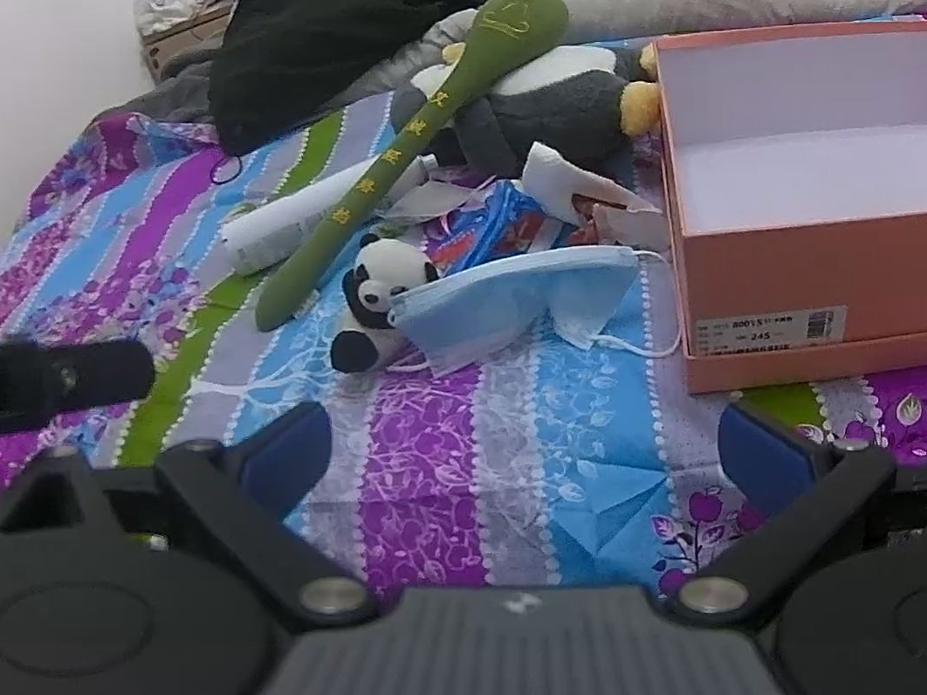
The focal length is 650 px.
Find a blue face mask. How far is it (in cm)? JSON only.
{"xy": [516, 301], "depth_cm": 45.6}
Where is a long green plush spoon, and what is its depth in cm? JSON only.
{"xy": [386, 168], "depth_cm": 59.4}
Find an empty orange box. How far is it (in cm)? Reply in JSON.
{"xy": [891, 282], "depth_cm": 32.9}
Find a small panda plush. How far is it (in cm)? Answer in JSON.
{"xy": [376, 301], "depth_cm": 43.8}
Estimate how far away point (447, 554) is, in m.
0.353
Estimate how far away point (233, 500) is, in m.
0.070
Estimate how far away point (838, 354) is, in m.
0.361
